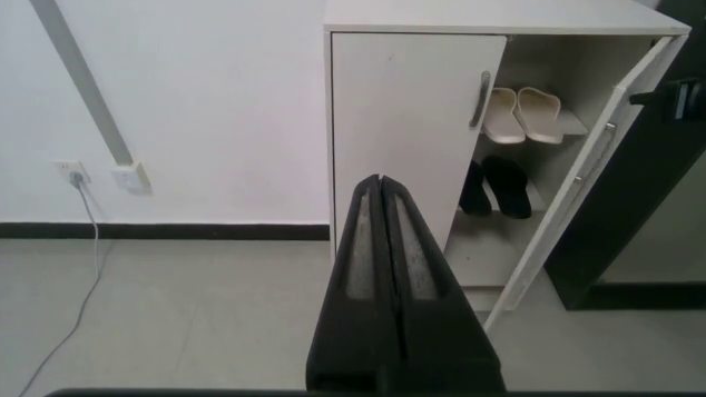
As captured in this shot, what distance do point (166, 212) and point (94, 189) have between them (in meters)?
0.216

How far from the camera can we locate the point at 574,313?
113.4 cm

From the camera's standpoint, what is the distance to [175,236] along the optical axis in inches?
49.22

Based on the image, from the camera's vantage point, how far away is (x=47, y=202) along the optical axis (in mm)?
1157

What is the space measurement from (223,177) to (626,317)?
51.72 inches

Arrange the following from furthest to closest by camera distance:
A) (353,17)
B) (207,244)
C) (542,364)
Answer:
(207,244) → (542,364) → (353,17)

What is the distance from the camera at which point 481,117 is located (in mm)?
632

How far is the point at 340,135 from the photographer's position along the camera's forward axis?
64.0cm

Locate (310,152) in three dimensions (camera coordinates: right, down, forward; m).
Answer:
(-0.122, -0.129, 1.038)

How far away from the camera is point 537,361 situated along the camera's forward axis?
102.0 cm

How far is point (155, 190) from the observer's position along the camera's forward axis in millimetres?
1129

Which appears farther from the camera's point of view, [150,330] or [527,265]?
[150,330]

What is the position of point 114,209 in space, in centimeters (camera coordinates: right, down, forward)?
(-77.8, 3.6, 117.9)

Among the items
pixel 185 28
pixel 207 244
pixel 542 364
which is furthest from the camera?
pixel 207 244

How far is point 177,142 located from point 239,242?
0.400m

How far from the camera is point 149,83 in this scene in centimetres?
89.4

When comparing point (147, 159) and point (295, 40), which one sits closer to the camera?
point (295, 40)

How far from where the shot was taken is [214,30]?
2.667ft

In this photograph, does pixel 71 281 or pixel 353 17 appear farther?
pixel 71 281

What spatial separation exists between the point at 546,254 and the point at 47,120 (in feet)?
4.318

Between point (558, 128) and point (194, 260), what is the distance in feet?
3.609

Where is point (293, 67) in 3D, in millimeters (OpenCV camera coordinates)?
(-142, -312, 870)

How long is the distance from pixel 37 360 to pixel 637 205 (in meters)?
1.575
